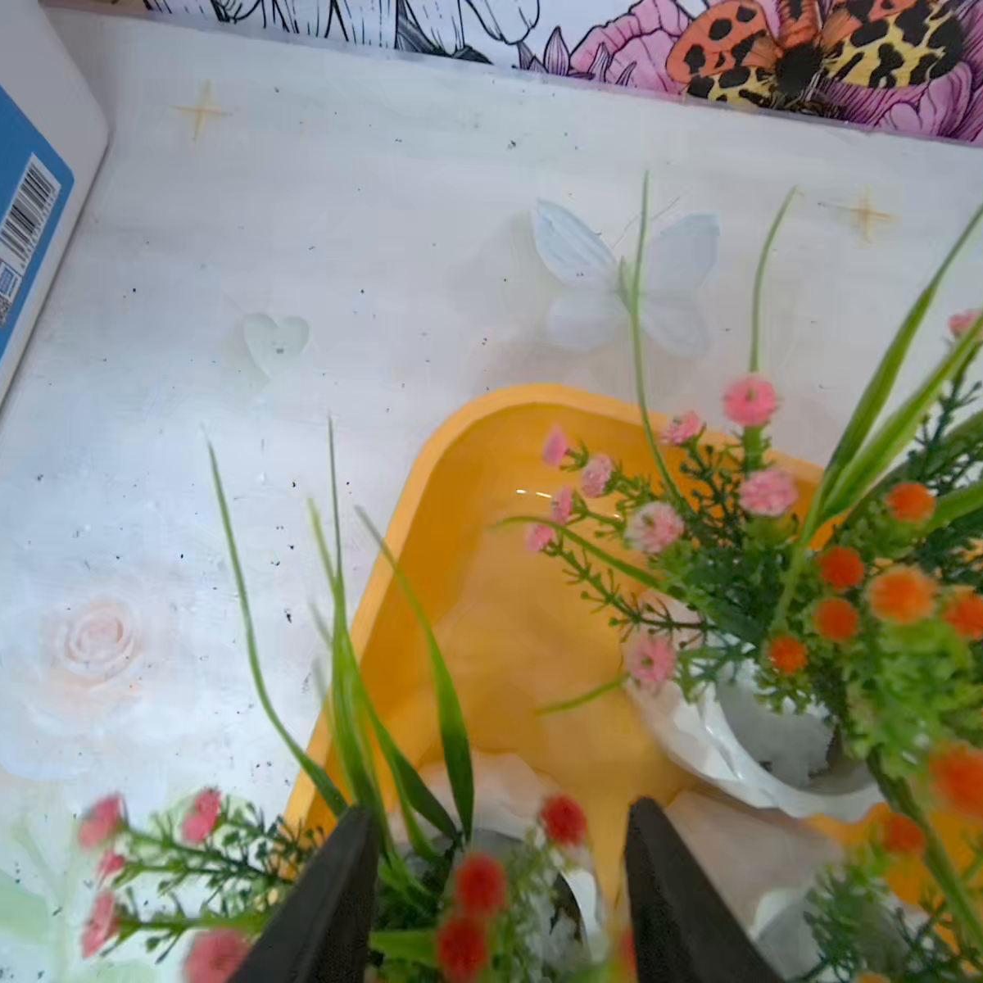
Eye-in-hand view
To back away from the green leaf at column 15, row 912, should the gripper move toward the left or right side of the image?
right
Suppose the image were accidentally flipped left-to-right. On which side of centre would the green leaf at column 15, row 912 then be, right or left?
right
